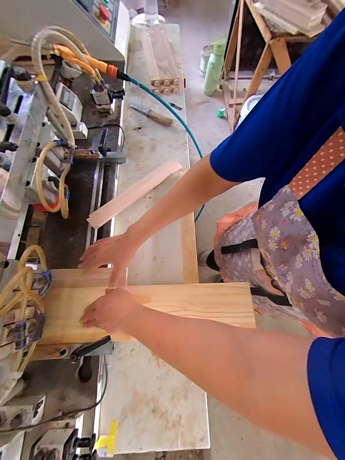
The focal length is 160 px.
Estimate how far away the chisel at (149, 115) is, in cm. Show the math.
Endpoints: (129, 105), (172, 124)
Physical size ≈ 17.9 cm
Apparent size = √((172 − 129)² + (124 − 105)²) = 47 px
Depth = focal length × physical size / apparent size = 160 × 17.9 / 47 = 60.9 cm
